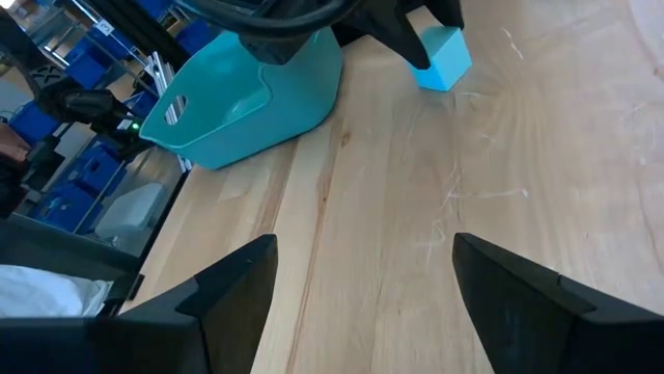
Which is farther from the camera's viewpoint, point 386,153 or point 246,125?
point 246,125

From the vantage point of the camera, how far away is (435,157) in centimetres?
20.7

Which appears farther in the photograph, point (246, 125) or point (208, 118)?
point (208, 118)

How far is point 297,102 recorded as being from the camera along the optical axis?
0.28 meters

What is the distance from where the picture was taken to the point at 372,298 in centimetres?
17.5

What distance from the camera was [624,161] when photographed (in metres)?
0.14

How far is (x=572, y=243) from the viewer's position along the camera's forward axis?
0.452 feet

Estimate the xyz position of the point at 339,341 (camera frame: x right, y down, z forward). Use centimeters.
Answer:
(0.3, 7.8, 17.2)

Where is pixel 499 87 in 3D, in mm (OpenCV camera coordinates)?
(104, -63, 210)

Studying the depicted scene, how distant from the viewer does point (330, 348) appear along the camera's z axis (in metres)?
0.17

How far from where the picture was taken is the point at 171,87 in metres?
0.39

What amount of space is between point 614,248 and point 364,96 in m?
0.21

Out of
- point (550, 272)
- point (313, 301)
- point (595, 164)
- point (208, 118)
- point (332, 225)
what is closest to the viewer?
point (550, 272)

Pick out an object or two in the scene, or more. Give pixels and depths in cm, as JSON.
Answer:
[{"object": "teal plastic bin", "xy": [249, 99], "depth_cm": 42.8}]

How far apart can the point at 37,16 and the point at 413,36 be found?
384.1cm

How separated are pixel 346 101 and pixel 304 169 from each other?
0.08m

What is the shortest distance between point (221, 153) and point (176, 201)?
0.10 meters

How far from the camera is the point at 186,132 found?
1.287 ft
